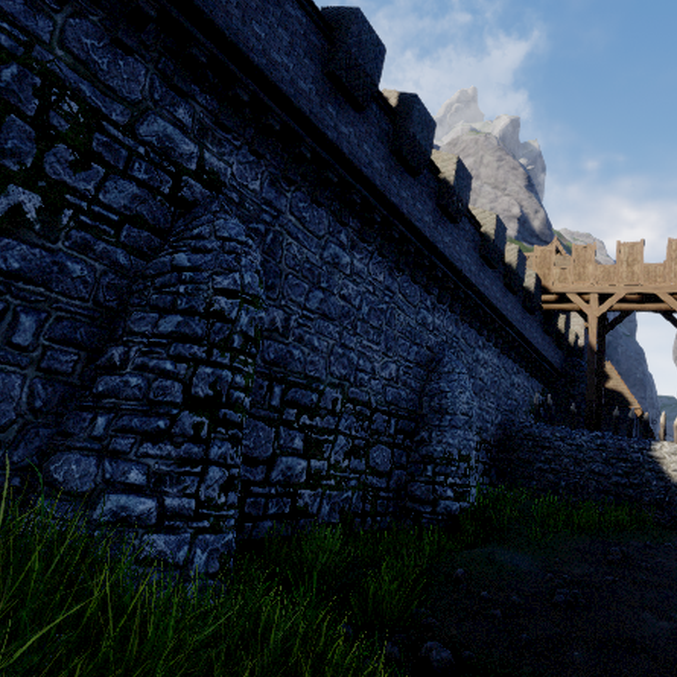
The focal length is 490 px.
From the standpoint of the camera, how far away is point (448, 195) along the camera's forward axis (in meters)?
14.9

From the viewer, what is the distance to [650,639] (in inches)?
305

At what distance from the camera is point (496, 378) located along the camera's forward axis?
21.5 meters

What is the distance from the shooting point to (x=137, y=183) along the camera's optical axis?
25.6 ft

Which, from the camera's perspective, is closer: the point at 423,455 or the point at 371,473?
the point at 371,473

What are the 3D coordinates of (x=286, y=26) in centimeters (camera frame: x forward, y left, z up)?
(942, 104, 632)

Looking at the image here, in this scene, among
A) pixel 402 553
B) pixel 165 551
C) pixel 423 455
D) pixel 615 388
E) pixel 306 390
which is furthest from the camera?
pixel 615 388

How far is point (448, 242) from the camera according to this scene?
1584 centimetres

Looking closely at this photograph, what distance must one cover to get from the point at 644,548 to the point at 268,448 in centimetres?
1077

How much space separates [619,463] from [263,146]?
59.8ft

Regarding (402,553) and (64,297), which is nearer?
(64,297)

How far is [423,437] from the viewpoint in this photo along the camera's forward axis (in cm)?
1542

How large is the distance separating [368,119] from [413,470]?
10.2 m

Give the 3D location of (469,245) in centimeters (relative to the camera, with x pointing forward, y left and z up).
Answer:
(1731, -484, 344)

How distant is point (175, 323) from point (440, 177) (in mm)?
10851

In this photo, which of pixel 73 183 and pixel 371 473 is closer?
pixel 73 183

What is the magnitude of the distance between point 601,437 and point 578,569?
10.9 meters

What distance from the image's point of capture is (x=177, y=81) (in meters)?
7.96

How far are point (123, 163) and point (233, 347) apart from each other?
3.31 metres

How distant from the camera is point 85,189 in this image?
7200mm

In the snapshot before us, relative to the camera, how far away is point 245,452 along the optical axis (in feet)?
32.7

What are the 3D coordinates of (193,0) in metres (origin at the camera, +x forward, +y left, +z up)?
(7.68, 2.35, 5.52)

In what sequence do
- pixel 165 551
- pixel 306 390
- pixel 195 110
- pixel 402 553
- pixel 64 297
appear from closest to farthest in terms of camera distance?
1. pixel 165 551
2. pixel 64 297
3. pixel 195 110
4. pixel 402 553
5. pixel 306 390
